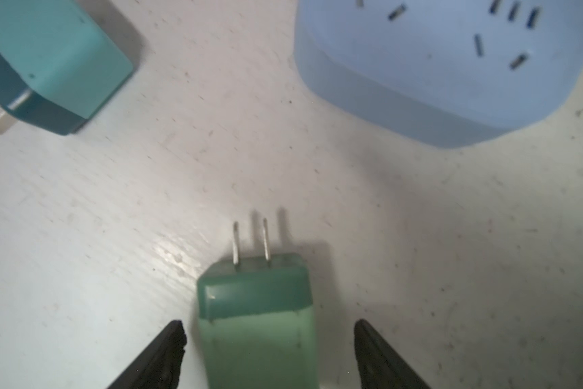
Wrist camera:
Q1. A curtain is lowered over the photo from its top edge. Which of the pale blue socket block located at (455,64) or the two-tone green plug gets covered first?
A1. the pale blue socket block

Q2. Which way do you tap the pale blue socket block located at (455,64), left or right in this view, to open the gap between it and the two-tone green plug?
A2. right

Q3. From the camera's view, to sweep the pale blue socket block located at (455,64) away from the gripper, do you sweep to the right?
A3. yes

